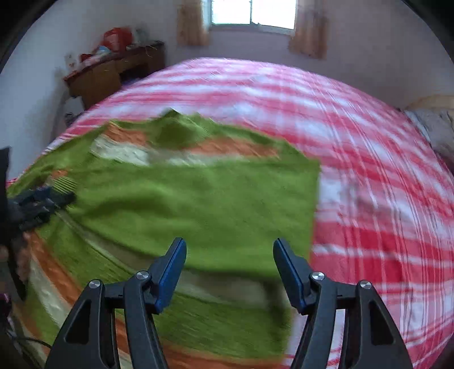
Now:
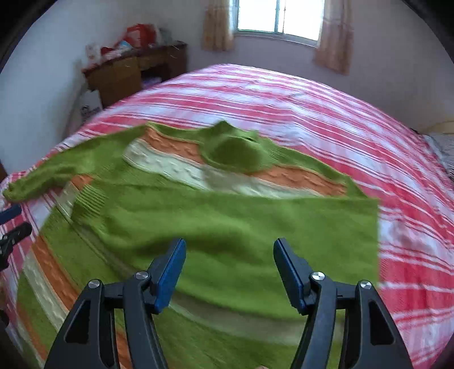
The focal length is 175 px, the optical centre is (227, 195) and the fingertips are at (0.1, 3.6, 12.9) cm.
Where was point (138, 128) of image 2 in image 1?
[103, 126]
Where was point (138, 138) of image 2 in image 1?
[101, 134]
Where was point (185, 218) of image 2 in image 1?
[124, 188]
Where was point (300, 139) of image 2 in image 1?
[242, 116]
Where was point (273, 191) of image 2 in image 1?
[199, 159]
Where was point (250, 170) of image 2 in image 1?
[183, 146]
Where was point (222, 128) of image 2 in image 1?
[168, 115]
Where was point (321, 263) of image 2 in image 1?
[237, 220]
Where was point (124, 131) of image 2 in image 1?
[93, 131]
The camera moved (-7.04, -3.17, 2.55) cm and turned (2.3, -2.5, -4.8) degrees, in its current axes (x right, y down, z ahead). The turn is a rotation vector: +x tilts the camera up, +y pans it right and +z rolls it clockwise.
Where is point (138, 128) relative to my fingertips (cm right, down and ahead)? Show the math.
Same point in image 1: (103, 126)
Lens distortion: too large to triangulate
Estimated depth ≈ 24.6 cm
Right of the camera ≈ -14.8 cm
Down from the camera ≈ -11.1 cm
From the fingertips = (right, down, depth) - fingertips = (-14.8, -11.1, 24.6) - (0.1, 3.6, 12.9) = (-14.9, -14.7, 11.7) cm
Would the fingertips close on that exact spot? no
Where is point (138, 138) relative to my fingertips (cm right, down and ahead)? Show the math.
Same point in image 1: (101, 134)
Lens distortion: too large to triangulate
Estimated depth ≈ 23.3 cm
Right of the camera ≈ -13.8 cm
Down from the camera ≈ -8.8 cm
From the fingertips = (right, down, depth) - fingertips = (-13.8, -8.8, 23.3) - (0.1, 3.6, 12.9) = (-13.9, -12.4, 10.4) cm
Would the fingertips close on that exact spot? no
